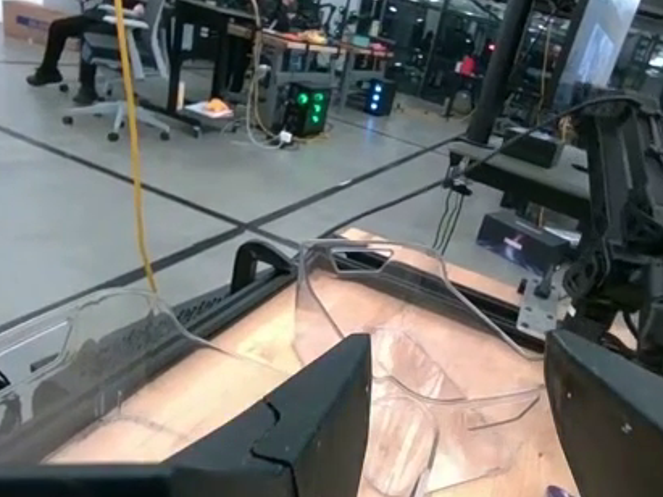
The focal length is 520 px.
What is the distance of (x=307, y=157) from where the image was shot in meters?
4.377

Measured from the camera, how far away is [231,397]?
0.464 m

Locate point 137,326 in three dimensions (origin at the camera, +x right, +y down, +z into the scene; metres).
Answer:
(-0.144, 0.059, 0.418)

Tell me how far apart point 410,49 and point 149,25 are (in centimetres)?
257.7

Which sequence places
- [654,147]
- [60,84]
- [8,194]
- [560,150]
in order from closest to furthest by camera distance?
[654,147], [560,150], [8,194], [60,84]

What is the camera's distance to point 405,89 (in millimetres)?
5411

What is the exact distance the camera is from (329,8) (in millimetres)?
4995

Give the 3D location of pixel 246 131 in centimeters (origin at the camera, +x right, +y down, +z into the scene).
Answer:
(-71.0, -99.8, 462.6)

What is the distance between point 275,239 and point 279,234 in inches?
2.06

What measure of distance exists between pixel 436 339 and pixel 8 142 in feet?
11.275

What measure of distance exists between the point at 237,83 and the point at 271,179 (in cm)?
130.6

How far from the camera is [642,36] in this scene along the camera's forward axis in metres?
4.448

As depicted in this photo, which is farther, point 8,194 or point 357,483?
point 8,194

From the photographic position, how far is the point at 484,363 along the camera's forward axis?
58.4 cm

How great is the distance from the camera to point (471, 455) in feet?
1.461

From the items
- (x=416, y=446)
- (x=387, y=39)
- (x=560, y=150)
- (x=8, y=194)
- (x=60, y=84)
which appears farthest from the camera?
(x=387, y=39)

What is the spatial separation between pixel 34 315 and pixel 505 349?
1762mm

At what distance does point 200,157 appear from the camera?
12.490 ft

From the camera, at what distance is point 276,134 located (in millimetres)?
4648

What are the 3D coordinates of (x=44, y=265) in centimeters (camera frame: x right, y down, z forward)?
(-110.9, 6.8, 220.8)

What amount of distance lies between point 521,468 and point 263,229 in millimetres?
2529

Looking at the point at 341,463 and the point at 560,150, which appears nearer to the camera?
the point at 341,463

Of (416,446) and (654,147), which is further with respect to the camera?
(654,147)
